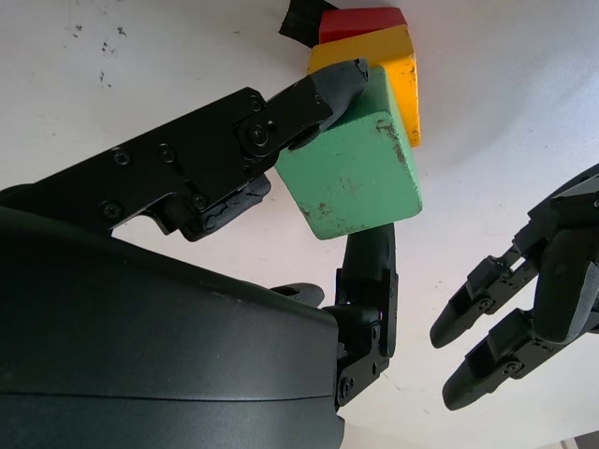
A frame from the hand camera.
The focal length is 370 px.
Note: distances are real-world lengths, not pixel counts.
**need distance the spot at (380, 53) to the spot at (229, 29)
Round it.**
Around 5 in.

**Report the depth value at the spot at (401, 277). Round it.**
It's about 15 in away.

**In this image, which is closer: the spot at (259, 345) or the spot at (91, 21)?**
The spot at (259, 345) is nearer the lens.

